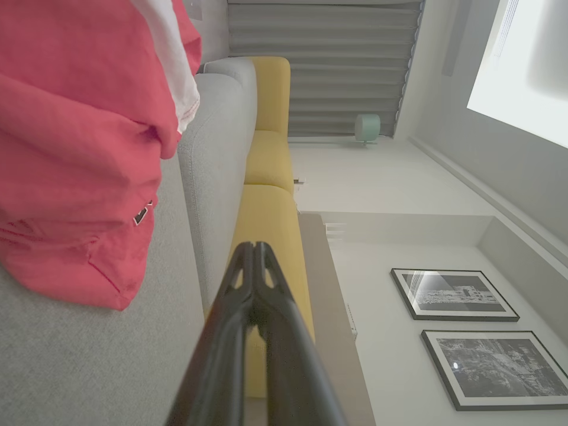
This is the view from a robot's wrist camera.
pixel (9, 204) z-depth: 3.3 inches
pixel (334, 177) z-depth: 108.5 inches
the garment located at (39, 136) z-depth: 3.1 inches
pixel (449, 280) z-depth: 78.4 inches
